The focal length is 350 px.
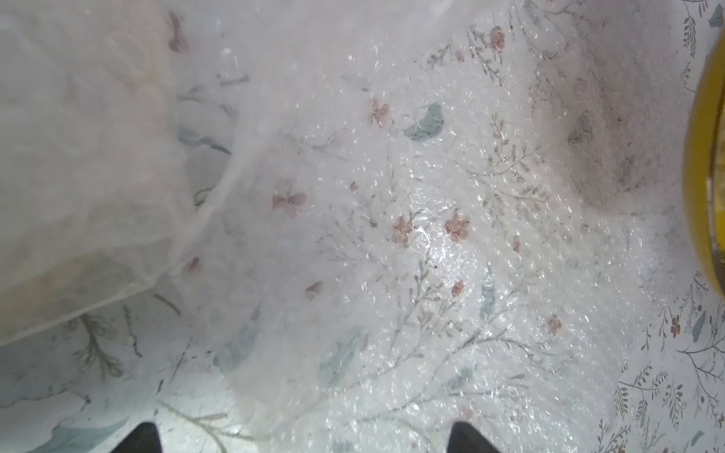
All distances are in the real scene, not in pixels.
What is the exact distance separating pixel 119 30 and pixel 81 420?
0.362 ft

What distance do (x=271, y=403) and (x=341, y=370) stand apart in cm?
3.2

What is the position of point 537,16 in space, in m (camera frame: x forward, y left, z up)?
(0.211, -0.091, 0.105)

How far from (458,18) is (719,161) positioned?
0.415ft

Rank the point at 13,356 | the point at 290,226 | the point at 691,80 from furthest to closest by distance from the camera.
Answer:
1. the point at 691,80
2. the point at 290,226
3. the point at 13,356

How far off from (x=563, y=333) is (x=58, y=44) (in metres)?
0.273

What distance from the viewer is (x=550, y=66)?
0.719 feet

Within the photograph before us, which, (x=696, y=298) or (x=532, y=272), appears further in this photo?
(x=696, y=298)

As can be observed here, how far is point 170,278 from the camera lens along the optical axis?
107 millimetres

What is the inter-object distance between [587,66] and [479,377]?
0.606ft

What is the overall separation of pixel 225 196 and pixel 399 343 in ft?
0.322

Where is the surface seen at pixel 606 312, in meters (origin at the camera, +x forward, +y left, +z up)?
(0.260, -0.158, -0.054)

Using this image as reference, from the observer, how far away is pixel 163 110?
0.106 m

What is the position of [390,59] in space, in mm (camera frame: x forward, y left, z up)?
(156, -10, 66)

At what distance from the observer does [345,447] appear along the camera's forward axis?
14.7 centimetres

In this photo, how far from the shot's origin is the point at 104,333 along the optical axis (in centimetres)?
9.6

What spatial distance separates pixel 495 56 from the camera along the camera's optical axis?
0.193 m

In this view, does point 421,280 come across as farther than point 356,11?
Yes

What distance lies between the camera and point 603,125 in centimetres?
25.1

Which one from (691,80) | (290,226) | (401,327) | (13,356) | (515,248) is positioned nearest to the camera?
(13,356)

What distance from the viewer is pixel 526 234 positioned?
211 mm

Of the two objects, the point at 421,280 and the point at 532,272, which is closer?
the point at 421,280

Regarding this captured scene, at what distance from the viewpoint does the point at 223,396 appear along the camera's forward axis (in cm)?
11.8
